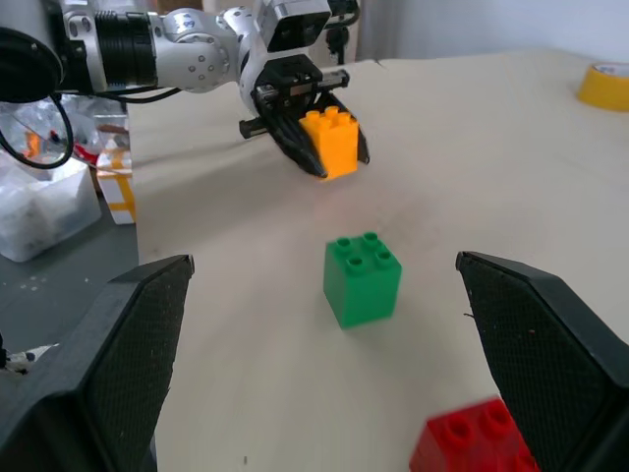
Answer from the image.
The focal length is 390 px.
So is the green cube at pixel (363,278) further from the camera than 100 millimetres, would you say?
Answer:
Yes.
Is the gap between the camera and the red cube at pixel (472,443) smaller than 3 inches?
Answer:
No.
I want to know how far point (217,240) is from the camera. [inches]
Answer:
10.5 inches.
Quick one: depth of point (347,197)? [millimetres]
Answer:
305 millimetres.
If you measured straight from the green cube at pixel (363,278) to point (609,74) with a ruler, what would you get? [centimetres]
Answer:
53.1 centimetres.
